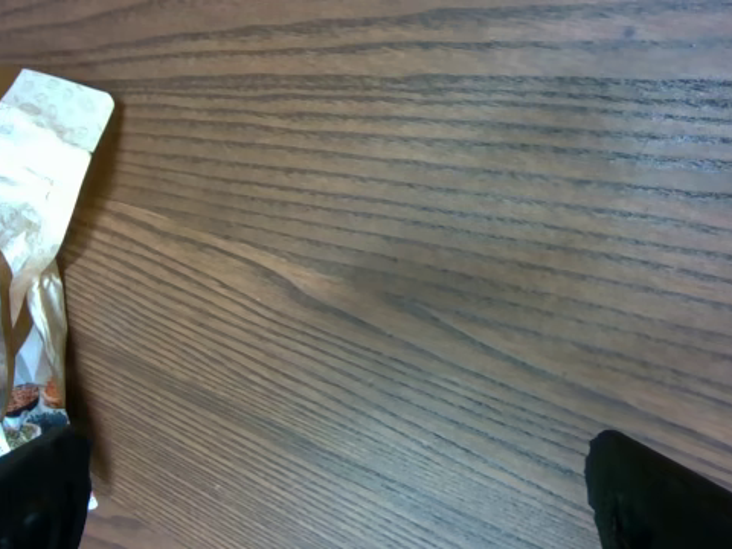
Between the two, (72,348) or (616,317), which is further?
(72,348)

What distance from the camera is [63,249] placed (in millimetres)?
245

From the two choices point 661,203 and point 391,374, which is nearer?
point 661,203

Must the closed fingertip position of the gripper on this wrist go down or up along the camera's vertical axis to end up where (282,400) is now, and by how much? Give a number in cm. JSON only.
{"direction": "down", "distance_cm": 2.0}

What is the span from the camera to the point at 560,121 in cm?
15.8

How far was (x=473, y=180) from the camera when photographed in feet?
0.559

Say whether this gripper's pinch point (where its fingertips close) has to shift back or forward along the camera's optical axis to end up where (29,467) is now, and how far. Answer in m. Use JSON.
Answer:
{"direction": "back", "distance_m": 0.020}

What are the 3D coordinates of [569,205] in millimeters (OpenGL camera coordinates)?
(66, 22, -161)

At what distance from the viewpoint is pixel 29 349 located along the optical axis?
0.761 feet

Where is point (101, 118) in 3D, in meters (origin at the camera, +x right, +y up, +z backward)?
(-0.115, 0.068, -0.209)

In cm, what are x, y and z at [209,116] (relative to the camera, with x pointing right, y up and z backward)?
(-6.5, 6.6, -20.3)

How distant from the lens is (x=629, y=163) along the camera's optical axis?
0.153 m

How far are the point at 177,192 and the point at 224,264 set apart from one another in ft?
0.127

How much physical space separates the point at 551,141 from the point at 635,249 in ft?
0.141

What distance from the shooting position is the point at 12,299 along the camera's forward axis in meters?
0.226

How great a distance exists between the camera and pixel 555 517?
179mm

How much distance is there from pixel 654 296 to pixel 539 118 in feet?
0.220

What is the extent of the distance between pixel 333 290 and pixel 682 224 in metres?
0.119

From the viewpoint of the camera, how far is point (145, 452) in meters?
0.247

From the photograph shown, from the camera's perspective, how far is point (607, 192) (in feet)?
0.514

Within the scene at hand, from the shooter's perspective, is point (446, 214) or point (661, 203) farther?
point (446, 214)

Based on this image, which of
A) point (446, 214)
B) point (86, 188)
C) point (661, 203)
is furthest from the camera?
point (86, 188)

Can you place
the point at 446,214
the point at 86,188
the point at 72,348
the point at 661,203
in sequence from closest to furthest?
the point at 661,203
the point at 446,214
the point at 86,188
the point at 72,348

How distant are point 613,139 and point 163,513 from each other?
10.33 inches

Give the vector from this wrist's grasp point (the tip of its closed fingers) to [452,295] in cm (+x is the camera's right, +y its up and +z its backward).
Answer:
(3.4, 2.7, -8.4)

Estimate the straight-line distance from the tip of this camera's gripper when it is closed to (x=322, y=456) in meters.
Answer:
0.124

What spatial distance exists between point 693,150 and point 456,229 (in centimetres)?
7.3
